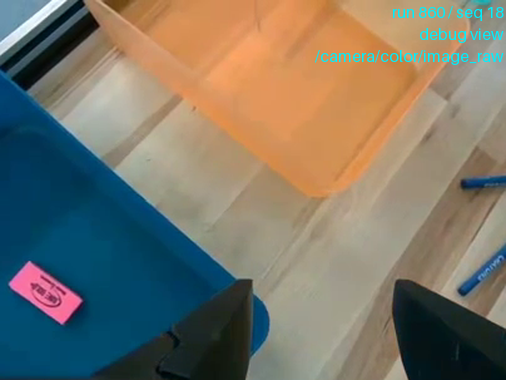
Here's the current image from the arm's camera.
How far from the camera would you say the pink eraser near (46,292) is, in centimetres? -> 28.3
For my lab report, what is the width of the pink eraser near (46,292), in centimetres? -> 2.2
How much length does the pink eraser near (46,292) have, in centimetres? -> 5.0
